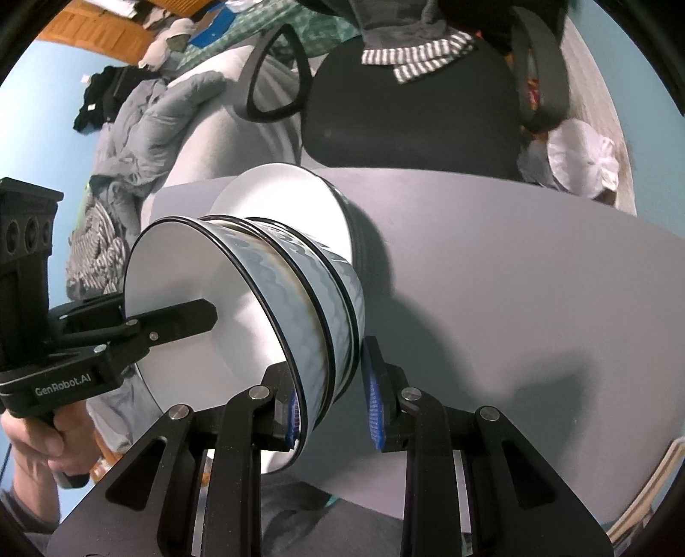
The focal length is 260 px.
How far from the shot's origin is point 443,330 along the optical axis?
0.20 metres

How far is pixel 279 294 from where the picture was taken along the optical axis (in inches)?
3.15

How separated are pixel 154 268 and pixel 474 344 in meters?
0.23

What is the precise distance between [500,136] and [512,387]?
400mm

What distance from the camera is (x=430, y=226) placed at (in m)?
0.20

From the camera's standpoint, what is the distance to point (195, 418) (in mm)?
63

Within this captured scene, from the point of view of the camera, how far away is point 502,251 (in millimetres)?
179

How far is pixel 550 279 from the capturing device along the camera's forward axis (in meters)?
0.16

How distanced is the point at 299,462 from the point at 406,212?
12.09 inches

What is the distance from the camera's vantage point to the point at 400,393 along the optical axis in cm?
7.6

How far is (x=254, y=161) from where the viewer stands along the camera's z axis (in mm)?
877

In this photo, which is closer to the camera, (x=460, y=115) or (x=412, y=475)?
(x=412, y=475)

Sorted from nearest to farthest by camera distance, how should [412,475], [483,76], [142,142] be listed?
[412,475] < [483,76] < [142,142]

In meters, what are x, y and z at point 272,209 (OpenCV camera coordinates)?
(-0.056, -0.064, 0.238)

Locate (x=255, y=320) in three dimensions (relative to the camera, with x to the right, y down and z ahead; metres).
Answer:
(-0.043, 0.024, 0.144)

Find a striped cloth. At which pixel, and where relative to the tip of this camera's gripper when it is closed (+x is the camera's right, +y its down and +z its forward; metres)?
[417, 67], offset (0.169, -0.457, 0.256)

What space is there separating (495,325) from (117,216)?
129.7 centimetres

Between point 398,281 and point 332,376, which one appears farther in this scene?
point 398,281
